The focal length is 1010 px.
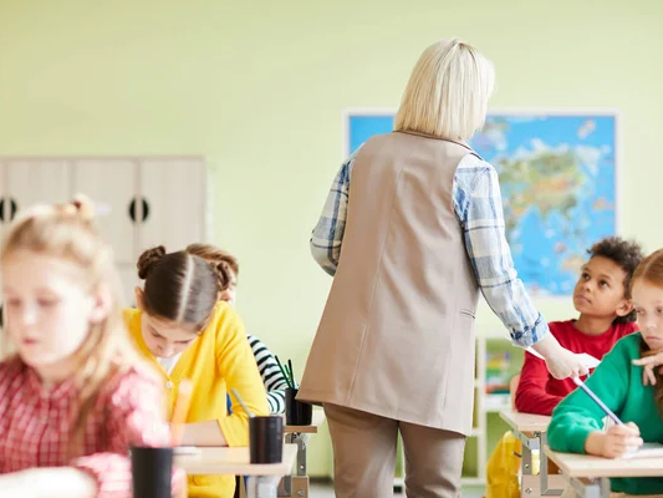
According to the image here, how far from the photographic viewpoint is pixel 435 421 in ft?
7.55

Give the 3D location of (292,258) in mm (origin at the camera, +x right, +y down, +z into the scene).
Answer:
(-222, 54, 5831)

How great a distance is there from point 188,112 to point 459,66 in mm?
3596

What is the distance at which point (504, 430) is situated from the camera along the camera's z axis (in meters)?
5.83

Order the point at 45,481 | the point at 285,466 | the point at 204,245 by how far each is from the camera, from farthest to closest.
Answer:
the point at 204,245 > the point at 285,466 > the point at 45,481

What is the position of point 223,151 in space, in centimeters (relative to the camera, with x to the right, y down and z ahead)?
(-62, -56, 582)

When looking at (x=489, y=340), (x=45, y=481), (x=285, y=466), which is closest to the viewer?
(x=45, y=481)

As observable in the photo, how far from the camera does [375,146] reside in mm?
2434

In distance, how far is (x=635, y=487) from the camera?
7.75ft

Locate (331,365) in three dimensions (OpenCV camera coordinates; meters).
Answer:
(0.00, 0.27, 2.37)

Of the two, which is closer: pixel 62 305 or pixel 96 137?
pixel 62 305

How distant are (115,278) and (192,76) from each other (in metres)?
4.48

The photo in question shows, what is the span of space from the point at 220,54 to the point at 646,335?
3927 millimetres

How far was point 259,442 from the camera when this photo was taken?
210 centimetres

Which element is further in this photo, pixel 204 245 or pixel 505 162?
pixel 505 162

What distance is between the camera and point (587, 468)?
1994 millimetres

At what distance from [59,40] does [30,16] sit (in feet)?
0.75

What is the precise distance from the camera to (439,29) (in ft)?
19.3

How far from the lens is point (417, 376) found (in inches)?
91.4

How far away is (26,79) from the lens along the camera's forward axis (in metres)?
5.88

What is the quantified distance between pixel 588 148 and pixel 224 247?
2174mm

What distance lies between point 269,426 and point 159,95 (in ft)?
13.3

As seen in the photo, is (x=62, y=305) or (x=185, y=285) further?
(x=185, y=285)
